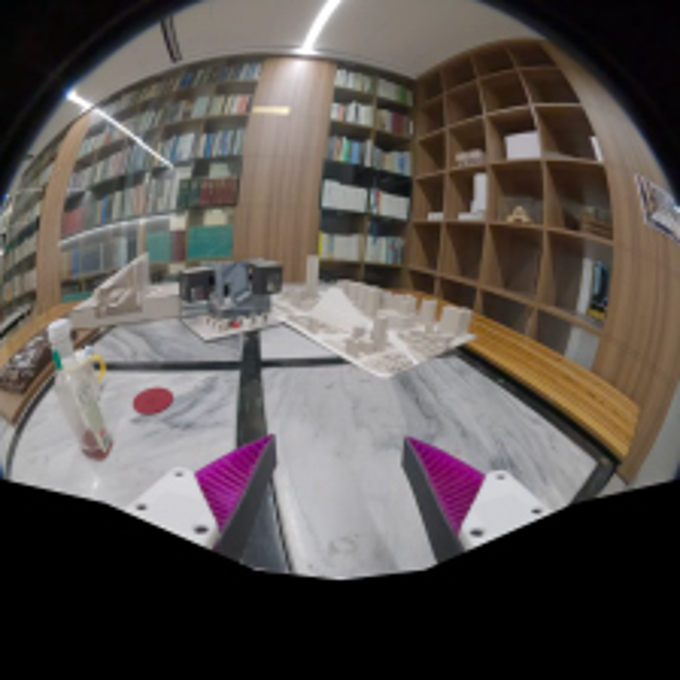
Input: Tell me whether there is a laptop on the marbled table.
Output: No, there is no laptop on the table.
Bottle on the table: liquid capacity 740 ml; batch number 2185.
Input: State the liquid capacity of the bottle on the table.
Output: The bottle's liquid capacity is 740 ml.
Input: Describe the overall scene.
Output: A gripper with purple ribbed fingers reaches over a marbled table in a room lined with tall wooden shelves. A bottle and a flat red disc are on the left of the table, and pale architectural-style models stand toward the back. Many of the shelves are filled with books, while those on the right are mostly empty.
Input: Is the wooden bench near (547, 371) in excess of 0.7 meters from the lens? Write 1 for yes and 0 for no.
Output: 1
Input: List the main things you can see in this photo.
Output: I can see a marbled table, a bottle, a red disc, architectural-style models, wooden benches, bookshelves full of books, and two gripper fingers.
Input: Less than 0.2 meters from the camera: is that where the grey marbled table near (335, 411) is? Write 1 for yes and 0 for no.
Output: 0
